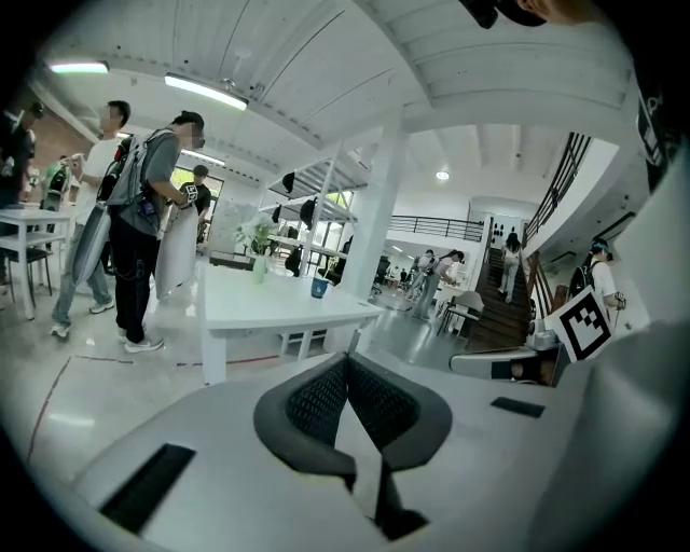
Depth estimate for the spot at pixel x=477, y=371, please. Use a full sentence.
The spot at pixel x=477, y=371 has a depth from the camera of 5.4in.

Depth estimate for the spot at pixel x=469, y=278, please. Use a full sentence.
The spot at pixel x=469, y=278 has a depth from the camera of 103.4in.

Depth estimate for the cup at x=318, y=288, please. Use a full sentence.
The cup at x=318, y=288 has a depth from the camera of 30.0in.

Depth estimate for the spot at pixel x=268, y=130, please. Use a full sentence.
The spot at pixel x=268, y=130 has a depth from the camera of 92.8in.

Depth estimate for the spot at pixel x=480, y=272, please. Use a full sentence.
The spot at pixel x=480, y=272 has a depth from the camera of 94.3in.

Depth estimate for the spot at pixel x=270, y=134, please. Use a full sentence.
The spot at pixel x=270, y=134 has a depth from the camera of 96.9in.

